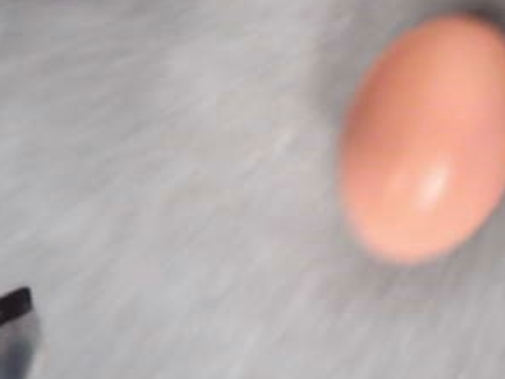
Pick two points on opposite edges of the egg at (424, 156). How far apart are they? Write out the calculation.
Physical span ≈ 6.2 cm
Edge pixels: (384, 259), (480, 18)
Span in the image = √((480 − 384)² + (259 − 18)²) = 259 px
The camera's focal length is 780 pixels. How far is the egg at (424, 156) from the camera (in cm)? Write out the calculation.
Depth = focal length × physical span ÷ span in the image = 780 × 6.2 ÷ 259 = 18.7 cm
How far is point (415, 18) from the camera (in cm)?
21.3
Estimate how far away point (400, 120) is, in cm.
17.9
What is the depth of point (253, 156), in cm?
22.2
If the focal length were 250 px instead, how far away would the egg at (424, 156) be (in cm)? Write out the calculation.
Depth = focal length × physical span ÷ span in the image = 250 × 6.2 ÷ 259 = 6.0 cm
